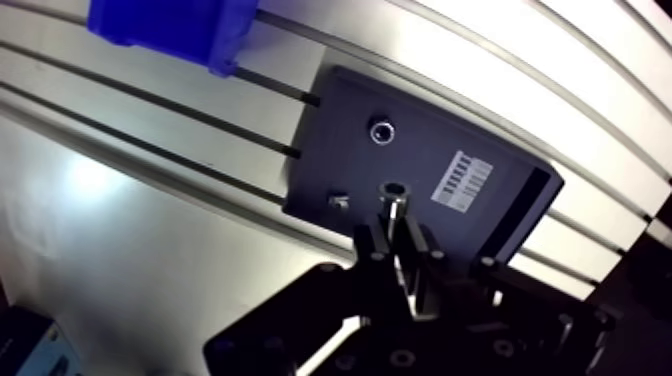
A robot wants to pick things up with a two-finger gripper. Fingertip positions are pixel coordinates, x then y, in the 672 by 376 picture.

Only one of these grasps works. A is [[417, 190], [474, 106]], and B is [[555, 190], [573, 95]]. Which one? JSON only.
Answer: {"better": "A", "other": "slips"}

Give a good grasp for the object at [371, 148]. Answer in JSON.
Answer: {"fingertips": [[419, 190], [465, 103]]}

